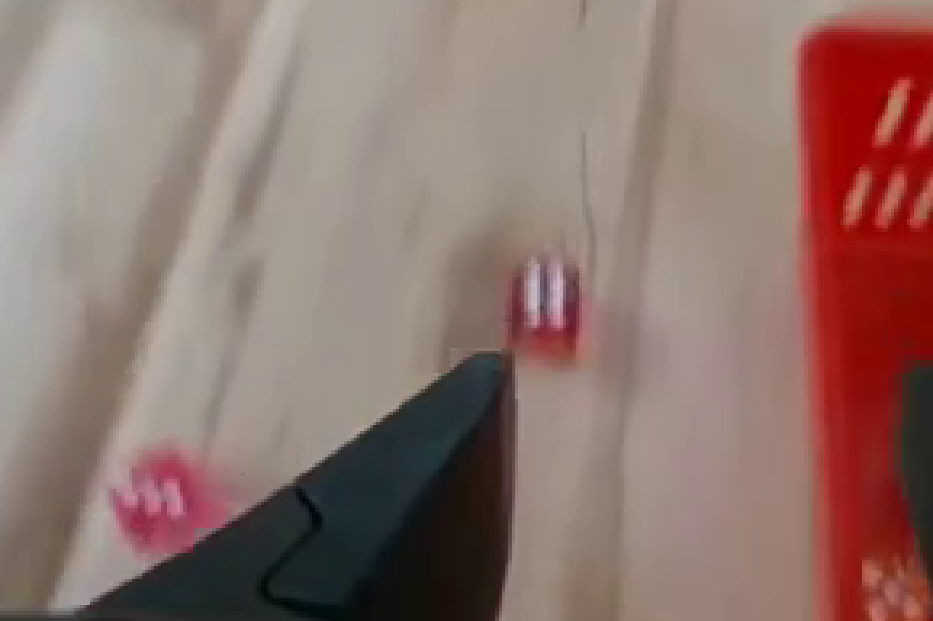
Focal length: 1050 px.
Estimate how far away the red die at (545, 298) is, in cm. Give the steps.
Physical span ≈ 2.1 cm
Edges: (545, 255), (545, 358)
Span in pixels = 358 - 255 = 103 px
Depth = focal length · physical span / span in pixels = 1050 · 2.1 / 103 = 21.4 cm
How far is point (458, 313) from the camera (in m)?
0.21
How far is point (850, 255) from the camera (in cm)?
21.9
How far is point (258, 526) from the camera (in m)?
0.07
